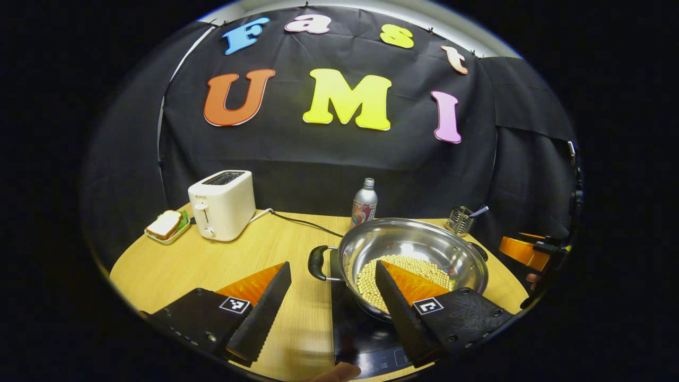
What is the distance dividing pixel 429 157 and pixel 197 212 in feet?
2.767

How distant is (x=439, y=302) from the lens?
0.198 ft

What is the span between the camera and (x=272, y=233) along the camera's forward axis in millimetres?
410

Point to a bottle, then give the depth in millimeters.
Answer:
(364,202), 381 millimeters

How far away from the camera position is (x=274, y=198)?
628 millimetres

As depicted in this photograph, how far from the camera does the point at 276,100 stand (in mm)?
504

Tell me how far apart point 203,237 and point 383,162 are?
680 mm

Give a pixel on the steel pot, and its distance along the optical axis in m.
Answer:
(418, 246), 0.298 m

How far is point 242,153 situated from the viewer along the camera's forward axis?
0.546m

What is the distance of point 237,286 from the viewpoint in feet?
0.274

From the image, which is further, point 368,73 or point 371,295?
point 368,73

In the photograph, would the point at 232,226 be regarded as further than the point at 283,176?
No

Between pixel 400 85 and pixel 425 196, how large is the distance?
57.4 centimetres

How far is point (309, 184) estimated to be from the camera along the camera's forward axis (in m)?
0.633

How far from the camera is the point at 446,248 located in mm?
273

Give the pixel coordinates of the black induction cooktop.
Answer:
[355, 331]

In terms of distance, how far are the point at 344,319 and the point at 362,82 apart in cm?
78.7

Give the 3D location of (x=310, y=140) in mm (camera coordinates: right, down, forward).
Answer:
(-102, -221, 584)

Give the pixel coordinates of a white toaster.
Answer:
(223, 204)

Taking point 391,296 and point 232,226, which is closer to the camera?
point 391,296

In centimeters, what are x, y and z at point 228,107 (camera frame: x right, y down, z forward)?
(-42.0, -37.7, 46.6)
